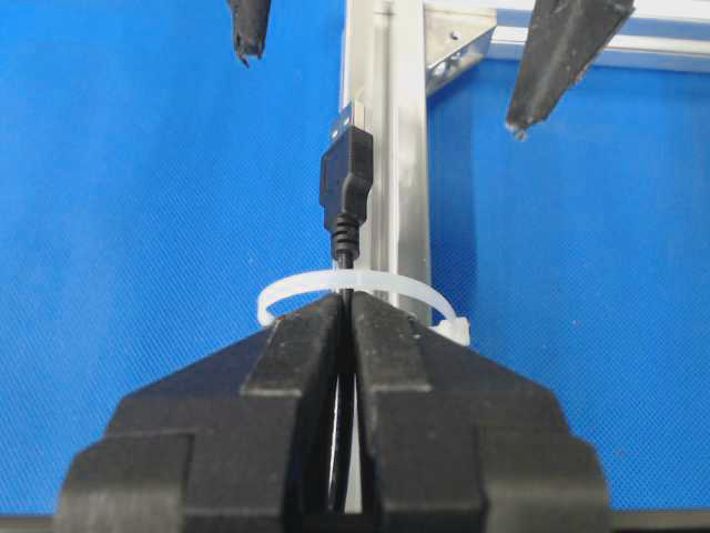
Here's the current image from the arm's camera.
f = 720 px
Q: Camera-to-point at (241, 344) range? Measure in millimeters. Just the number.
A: 119
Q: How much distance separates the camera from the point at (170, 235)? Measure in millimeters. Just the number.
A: 252
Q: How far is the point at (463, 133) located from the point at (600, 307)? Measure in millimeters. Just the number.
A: 85
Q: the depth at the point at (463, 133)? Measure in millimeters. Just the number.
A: 282
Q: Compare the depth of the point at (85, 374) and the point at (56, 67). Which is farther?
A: point at (56, 67)
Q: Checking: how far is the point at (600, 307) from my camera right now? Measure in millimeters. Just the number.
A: 251
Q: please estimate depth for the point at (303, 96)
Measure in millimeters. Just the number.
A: 285
